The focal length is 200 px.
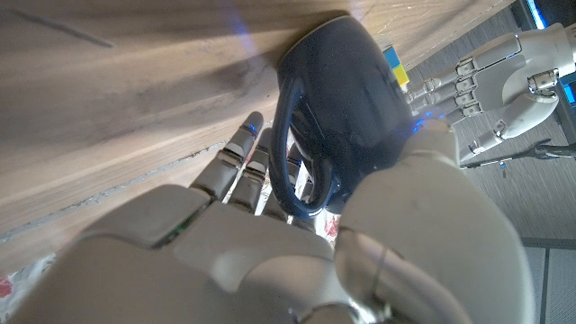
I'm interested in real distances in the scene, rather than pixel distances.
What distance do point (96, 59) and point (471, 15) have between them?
536mm

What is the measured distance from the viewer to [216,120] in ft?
0.563

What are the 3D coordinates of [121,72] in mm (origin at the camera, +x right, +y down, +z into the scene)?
(-65, -34, 76)

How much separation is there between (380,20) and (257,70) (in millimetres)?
110

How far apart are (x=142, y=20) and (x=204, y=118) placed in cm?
9.8

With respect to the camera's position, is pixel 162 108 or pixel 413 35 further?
pixel 413 35

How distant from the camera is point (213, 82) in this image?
0.116 meters

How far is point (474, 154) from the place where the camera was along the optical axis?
323 mm

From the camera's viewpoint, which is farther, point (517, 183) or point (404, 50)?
point (517, 183)

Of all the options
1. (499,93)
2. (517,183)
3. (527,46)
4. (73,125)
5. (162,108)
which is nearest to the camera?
(73,125)

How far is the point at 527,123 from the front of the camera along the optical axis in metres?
0.275

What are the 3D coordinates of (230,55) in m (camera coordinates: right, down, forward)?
(-0.031, -0.053, 0.101)

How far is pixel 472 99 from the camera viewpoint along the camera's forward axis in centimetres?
31.1

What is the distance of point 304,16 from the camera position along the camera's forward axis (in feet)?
0.338

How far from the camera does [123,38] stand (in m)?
0.064

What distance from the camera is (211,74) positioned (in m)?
0.108

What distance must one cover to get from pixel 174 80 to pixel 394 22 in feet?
0.640

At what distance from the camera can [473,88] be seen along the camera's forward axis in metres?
0.302

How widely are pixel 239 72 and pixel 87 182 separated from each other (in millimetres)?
142

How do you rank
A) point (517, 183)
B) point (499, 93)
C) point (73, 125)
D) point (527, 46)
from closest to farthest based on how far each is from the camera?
point (73, 125), point (527, 46), point (499, 93), point (517, 183)

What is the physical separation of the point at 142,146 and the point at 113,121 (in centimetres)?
4.7

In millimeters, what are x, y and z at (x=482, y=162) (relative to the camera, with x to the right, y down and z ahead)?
(1415, -44, 1476)

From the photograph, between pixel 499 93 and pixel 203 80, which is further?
pixel 499 93
